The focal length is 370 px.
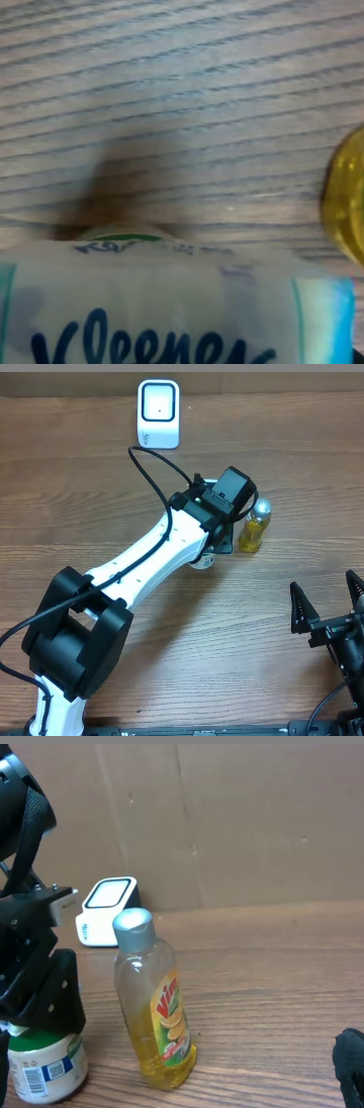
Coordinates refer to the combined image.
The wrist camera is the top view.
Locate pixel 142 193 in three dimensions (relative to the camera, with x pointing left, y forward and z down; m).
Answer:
(0.017, 0.155, 0.005)

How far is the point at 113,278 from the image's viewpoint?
0.059 metres

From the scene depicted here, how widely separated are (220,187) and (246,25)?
66 millimetres

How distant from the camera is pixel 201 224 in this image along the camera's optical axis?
0.523 ft

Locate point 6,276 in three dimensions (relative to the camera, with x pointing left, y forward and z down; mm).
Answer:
(29, 57, 15)

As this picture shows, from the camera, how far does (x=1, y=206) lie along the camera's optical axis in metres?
0.148

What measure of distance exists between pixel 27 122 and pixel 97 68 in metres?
0.036

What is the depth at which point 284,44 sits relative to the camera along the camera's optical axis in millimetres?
156

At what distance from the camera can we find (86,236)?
6.01 inches

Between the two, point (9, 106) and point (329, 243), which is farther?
point (329, 243)

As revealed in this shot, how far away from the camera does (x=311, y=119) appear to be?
0.161 metres

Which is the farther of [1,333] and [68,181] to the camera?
[68,181]

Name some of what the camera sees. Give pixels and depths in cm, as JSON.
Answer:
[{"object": "white Kleenex tub", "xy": [154, 319], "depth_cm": 5.8}]

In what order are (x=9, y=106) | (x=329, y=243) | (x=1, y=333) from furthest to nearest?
(x=329, y=243) → (x=9, y=106) → (x=1, y=333)

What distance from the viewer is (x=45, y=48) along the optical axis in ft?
0.473

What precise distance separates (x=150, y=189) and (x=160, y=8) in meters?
0.073

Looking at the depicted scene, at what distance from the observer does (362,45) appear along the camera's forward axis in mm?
160
